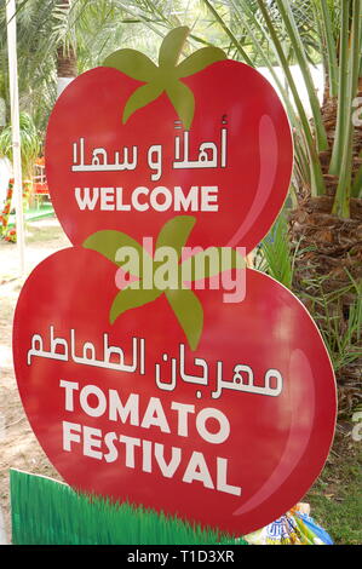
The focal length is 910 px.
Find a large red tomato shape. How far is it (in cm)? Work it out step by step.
Pixel: (173, 394)
Edge pixels: (13, 335), (326, 452)
Span in pixels = √((326 − 13)² + (452 − 335)²) = 334 px
Actual span ≈ 82.7 cm
Depth = focal length × actual span ÷ span in pixels = 910 × 82.7 ÷ 334 = 225.3 cm
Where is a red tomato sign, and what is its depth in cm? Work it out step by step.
Pixel: (170, 308)
Edge pixels: (144, 57), (199, 522)
Span in pixels = √((199 − 144)² + (522 − 57)²) = 468 px
Actual span ≈ 114.5 cm
Depth = focal length × actual span ÷ span in pixels = 910 × 114.5 ÷ 468 = 222.6 cm
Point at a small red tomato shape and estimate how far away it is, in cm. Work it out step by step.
Pixel: (168, 147)
Edge pixels: (47, 147), (292, 149)
Span in pixels = √((292 − 47)² + (149 − 147)²) = 245 px
Actual span ≈ 58.8 cm
Depth = focal length × actual span ÷ span in pixels = 910 × 58.8 ÷ 245 = 218.4 cm
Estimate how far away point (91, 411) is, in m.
2.377
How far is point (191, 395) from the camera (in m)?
2.227
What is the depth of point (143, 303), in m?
2.270
